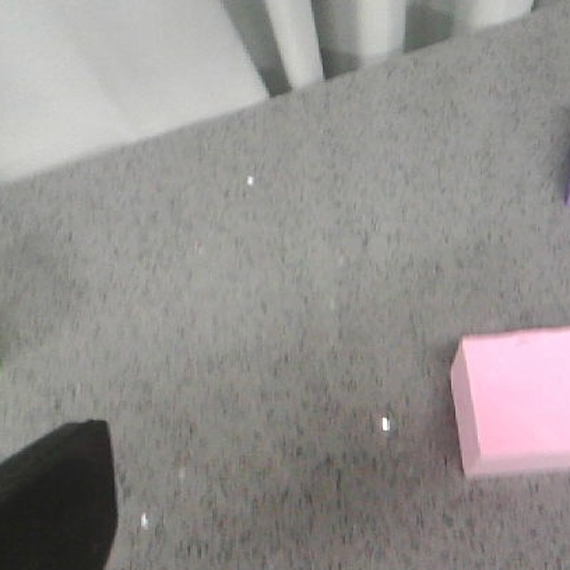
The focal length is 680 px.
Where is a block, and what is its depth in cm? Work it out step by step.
Location: (530, 405)
Edges: (526, 332), (538, 469)
Size in the image = √((538 - 526)² + (469 - 332)²) = 138 px
Physical size ≈ 6.8 cm
Depth = focal length · physical size / size in the image = 680 · 6.8 / 138 = 33.5 cm
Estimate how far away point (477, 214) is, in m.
0.427
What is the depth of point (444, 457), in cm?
36.9
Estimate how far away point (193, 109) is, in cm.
45.2
